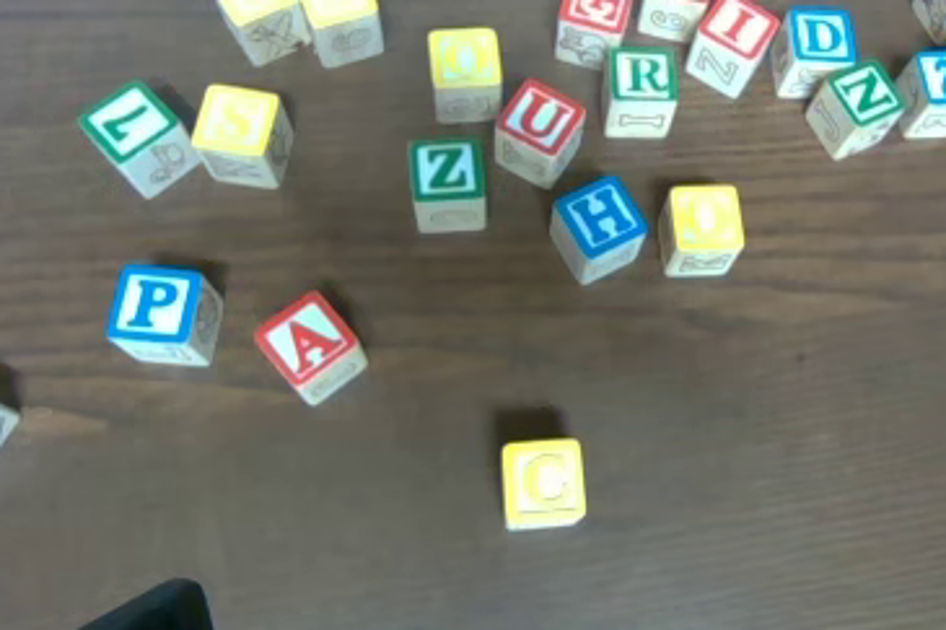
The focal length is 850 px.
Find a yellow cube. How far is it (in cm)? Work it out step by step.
Location: (701, 224)
Edges: (699, 186), (705, 276)
Size in pixels = sqrt((705 - 699)**2 + (276 - 186)**2) = 90 px
Real size ~ 4.0 cm
Distance = focal length * real size / size in pixels = 850 * 4.0 / 90 = 37.8 cm
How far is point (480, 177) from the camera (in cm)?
35.1
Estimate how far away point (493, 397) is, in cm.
35.3
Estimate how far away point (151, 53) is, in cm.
38.5
